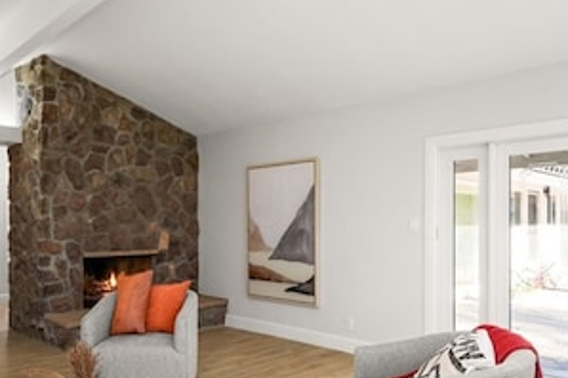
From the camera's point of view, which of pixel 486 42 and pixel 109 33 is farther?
pixel 109 33

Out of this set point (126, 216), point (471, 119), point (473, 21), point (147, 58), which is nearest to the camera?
point (473, 21)

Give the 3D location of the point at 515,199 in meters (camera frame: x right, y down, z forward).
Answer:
(1.80, 0.10, 4.21)

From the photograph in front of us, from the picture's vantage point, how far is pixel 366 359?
2.61m

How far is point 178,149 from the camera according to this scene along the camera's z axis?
6.60 metres

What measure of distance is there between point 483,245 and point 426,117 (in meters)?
1.17

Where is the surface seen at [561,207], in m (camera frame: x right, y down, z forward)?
(2.02, 0.15, 3.95)

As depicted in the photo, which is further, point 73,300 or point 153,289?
point 73,300

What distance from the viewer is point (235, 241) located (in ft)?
20.5

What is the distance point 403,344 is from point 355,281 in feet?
7.74

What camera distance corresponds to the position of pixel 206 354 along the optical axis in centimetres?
488

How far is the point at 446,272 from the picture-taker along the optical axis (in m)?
4.49

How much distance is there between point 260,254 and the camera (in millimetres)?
5908

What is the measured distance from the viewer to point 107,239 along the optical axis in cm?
583

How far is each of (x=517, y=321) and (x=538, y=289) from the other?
0.31 m

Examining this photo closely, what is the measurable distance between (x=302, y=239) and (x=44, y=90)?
3.11 m

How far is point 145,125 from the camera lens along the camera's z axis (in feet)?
20.6

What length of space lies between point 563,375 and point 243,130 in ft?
13.2

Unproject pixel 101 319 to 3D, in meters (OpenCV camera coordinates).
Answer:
(-1.32, 0.95, 3.66)

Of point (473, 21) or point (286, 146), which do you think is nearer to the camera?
point (473, 21)

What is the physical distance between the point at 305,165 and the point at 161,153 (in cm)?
197

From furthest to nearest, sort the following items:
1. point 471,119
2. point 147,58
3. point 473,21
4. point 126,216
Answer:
point 126,216 → point 147,58 → point 471,119 → point 473,21

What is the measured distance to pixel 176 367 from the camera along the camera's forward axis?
336 centimetres
